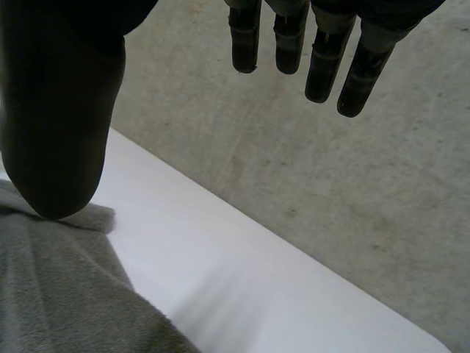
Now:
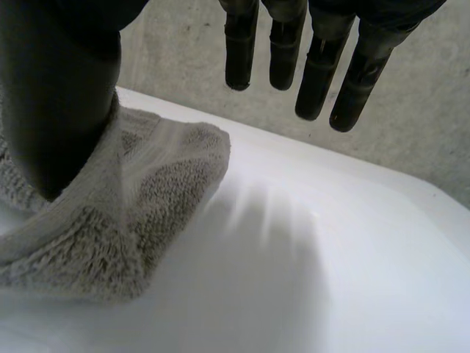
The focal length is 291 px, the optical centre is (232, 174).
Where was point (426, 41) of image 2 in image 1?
[469, 231]
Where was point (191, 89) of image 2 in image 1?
[258, 206]
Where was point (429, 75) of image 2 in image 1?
[468, 259]
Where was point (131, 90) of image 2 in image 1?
[212, 192]
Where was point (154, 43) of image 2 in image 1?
[239, 165]
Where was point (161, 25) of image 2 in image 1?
[248, 154]
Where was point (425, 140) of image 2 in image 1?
[456, 312]
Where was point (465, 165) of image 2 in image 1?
out of view
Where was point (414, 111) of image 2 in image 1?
[449, 284]
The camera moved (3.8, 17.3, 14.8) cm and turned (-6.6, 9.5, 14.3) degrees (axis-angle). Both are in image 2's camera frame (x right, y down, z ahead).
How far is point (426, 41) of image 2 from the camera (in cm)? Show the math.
In image 1: (469, 231)
Lens distortion: small
Corrected for the turn = (469, 231) rotated by (6.6, -9.5, -14.3) degrees = (399, 145)
Disparity in y = 145 - 41 = 104 px
Pixels from centre = 145 - 174 = -29 px
Depth = (focal length * move down - pixels from centre * move ahead) / disparity = (291 * 17.3 - (-29) * 14.8) / 104 = (5034.3 - (-429.2)) / 104 = 5463.5 / 104 = 52.5 cm
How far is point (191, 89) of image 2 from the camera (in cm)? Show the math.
In image 1: (258, 206)
Lens distortion: small
Corrected for the turn = (258, 206) rotated by (6.6, -9.5, -14.3) degrees = (213, 171)
Disparity in y = 171 - 89 = 82 px
Pixels from centre = 171 - 174 = -3 px
Depth = (focal length * move down - pixels from centre * move ahead) / disparity = (291 * 17.3 - (-3) * 14.8) / 82 = (5034.3 - (-44.4)) / 82 = 5078.7 / 82 = 61.9 cm
